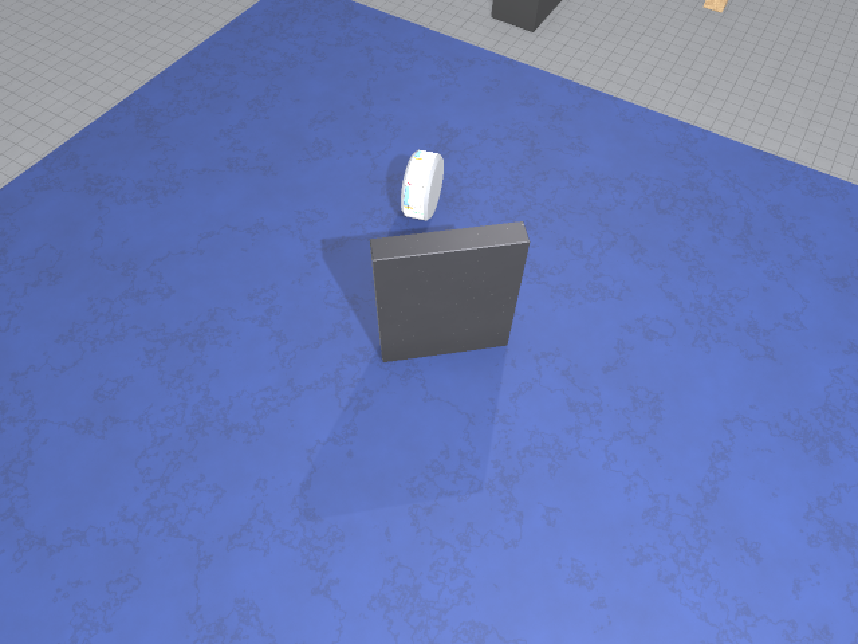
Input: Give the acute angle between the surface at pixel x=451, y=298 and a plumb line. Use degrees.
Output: 0 degrees
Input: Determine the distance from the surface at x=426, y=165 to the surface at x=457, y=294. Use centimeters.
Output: 21.9 cm
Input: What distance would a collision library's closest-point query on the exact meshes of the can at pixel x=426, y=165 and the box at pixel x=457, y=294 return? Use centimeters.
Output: 15.7 cm
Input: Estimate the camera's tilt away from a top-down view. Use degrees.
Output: 33 degrees
